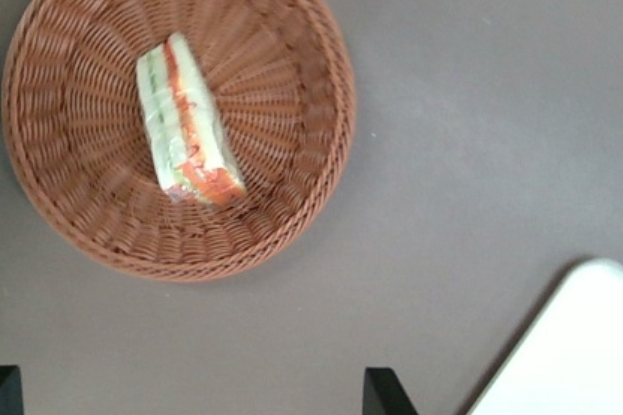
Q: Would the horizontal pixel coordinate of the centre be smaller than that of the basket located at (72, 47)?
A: No.
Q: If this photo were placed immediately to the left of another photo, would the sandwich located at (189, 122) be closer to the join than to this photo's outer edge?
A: No.
